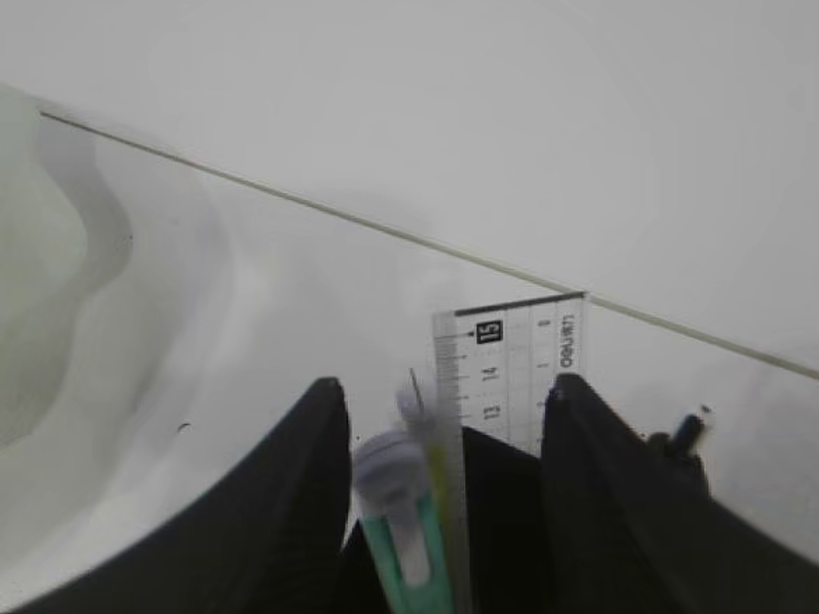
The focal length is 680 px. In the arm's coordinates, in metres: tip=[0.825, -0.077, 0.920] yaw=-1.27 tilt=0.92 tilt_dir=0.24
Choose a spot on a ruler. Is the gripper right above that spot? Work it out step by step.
Ruler: at (510, 369)
Where the gripper would land: (436, 420)
Offset right in the image ~ 0.014 m
Offset up in the image ~ 0.008 m
Image right, in the arm's axes = (cos(yaw), sin(yaw)) = (cos(-1.27), sin(-1.27)) = (0.296, -0.955)
Image up, in the arm's axes = (-sin(yaw), cos(yaw)) = (0.955, 0.296)
Move = offset right * image right + offset up * image up = 0.014 * (0.296, -0.955) + 0.008 * (0.955, 0.296) = (0.012, -0.011) m
Target = tip + move = (0.825, -0.077) + (0.012, -0.011) = (0.837, -0.088) m
Length of the move = sqrt(0.012**2 + (-0.011)**2) = 0.016 m
Lined up (within 0.02 m)? 0.016 < 0.02, so yes
